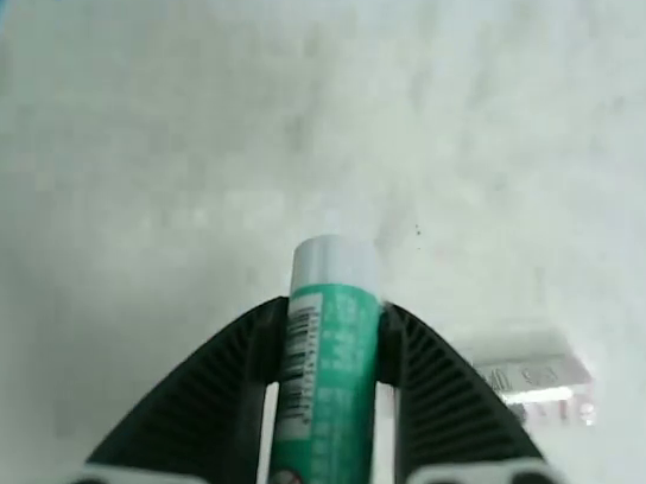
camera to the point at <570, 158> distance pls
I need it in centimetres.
15.8
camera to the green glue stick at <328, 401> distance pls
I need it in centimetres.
10.6
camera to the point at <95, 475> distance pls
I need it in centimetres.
7.9
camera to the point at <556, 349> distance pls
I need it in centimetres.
17.0
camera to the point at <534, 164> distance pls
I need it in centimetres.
15.9
